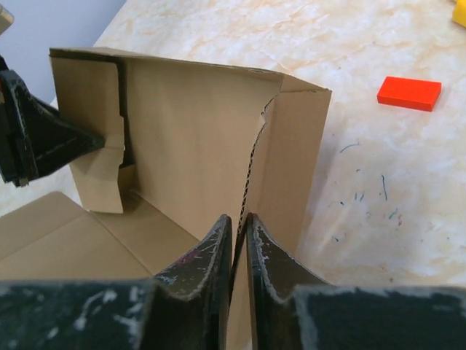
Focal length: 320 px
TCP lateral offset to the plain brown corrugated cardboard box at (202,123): left: 37 mm
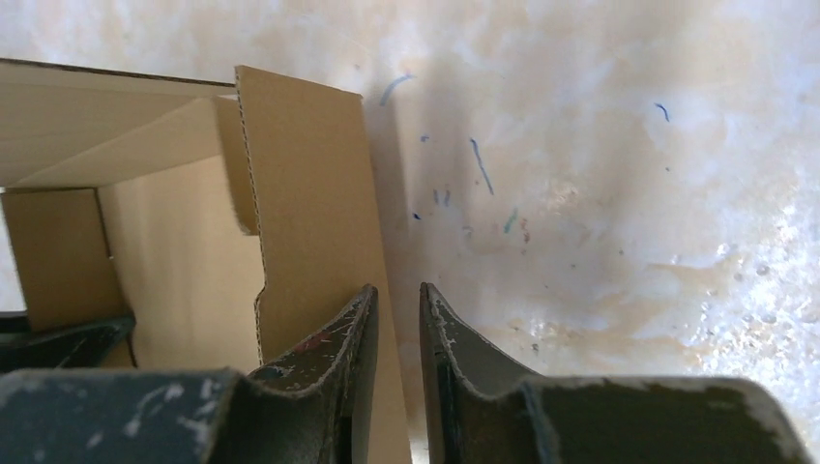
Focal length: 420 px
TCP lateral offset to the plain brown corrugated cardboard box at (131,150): left: 149 mm
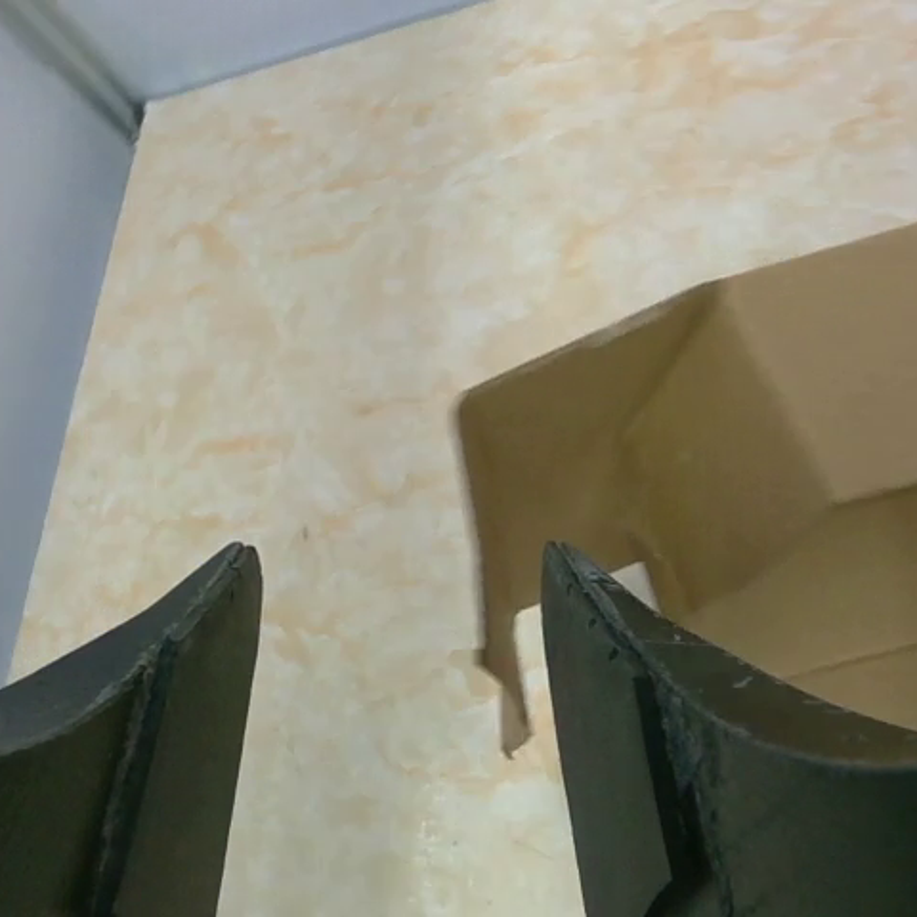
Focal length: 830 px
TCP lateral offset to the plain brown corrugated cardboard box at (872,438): right: 94 mm
